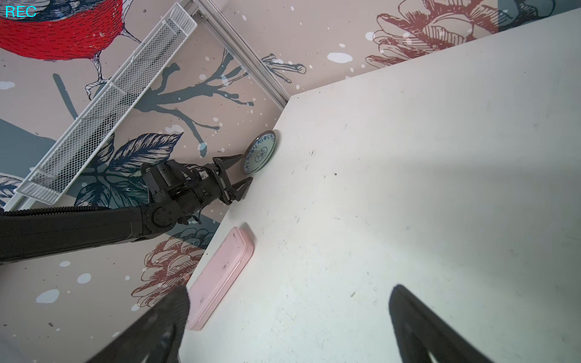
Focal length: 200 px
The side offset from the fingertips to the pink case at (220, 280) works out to 14cm to the left.
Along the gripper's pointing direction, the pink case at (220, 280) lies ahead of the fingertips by 22cm.
